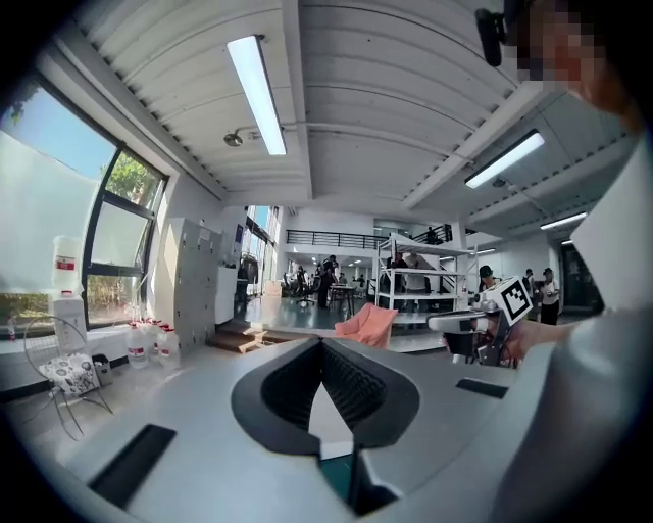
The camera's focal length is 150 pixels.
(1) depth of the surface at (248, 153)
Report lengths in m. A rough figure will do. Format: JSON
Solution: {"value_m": 1.8}
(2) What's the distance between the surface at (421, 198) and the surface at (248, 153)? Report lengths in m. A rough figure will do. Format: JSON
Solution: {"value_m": 2.9}
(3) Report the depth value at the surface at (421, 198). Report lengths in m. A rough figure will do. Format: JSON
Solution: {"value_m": 2.3}
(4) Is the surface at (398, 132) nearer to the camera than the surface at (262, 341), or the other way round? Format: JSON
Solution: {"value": "surface at (398, 132)"}
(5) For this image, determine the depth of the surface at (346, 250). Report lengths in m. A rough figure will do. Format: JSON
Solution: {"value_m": 5.1}
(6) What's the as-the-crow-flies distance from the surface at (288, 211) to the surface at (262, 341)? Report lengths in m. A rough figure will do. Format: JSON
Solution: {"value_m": 4.2}
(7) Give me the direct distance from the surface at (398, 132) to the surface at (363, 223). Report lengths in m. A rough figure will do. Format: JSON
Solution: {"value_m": 3.8}
